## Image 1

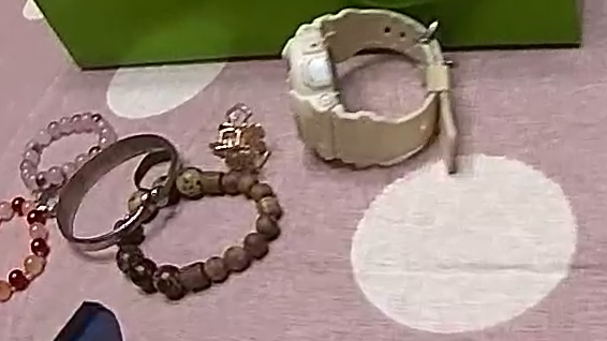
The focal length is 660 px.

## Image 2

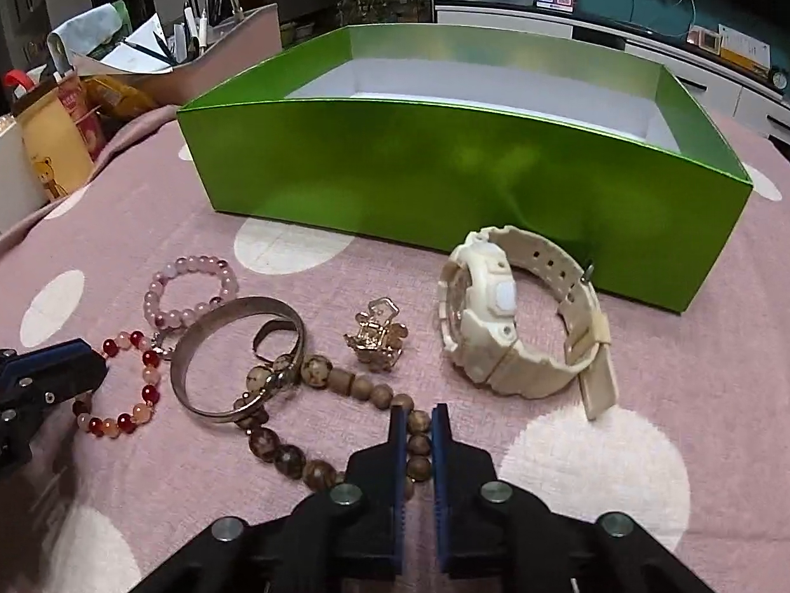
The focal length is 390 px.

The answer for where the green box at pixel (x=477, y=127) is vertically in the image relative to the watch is up.
